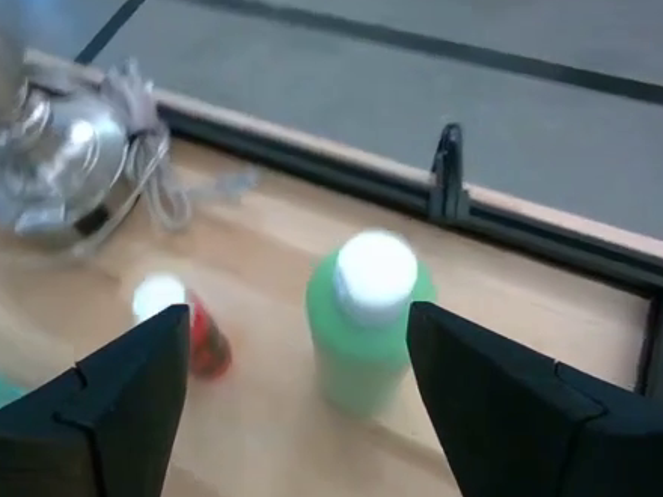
(1) Would a rule saying the gripper must be to the right of the small red white-capped bottle @ (161, 292), in the camera's view, be satisfied?
Solution: Yes
(2) Suppose the picture is mirrored left-to-right. Is the small red white-capped bottle @ (161, 292) then to the right or left of the green bottle @ (372, 277)?
Solution: Right
